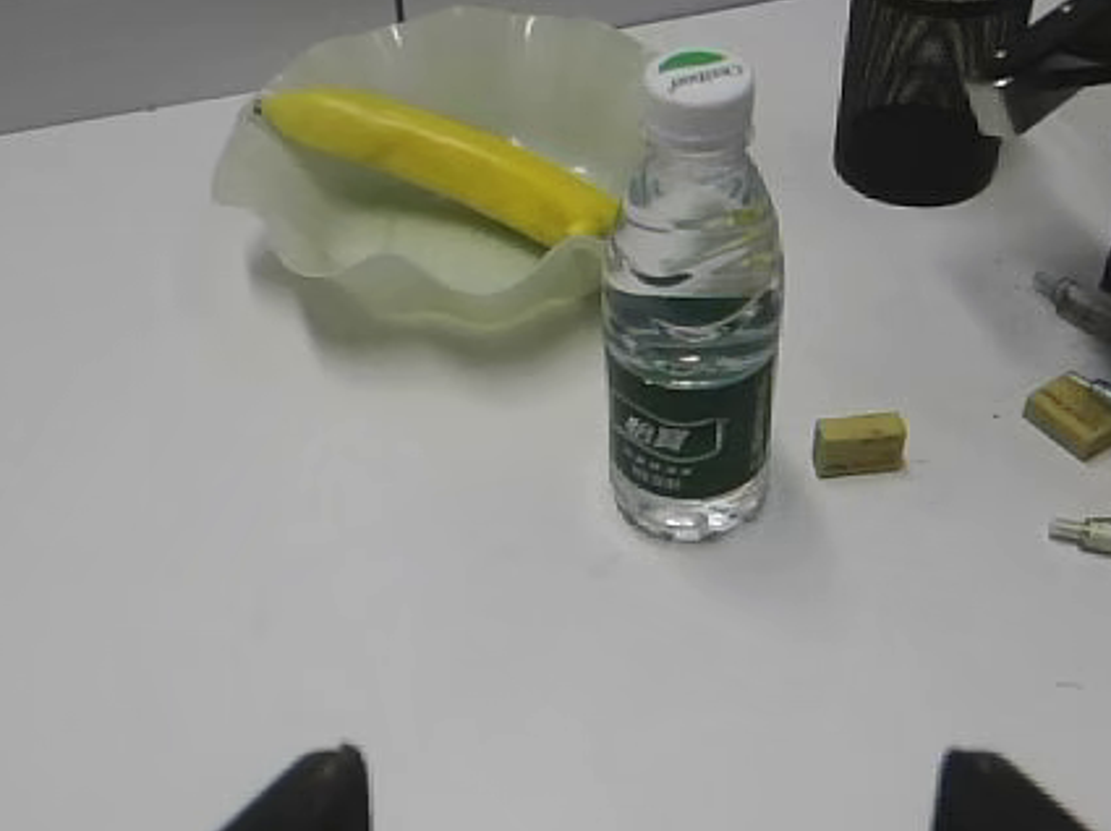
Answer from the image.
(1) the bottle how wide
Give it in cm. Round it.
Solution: ~6 cm.
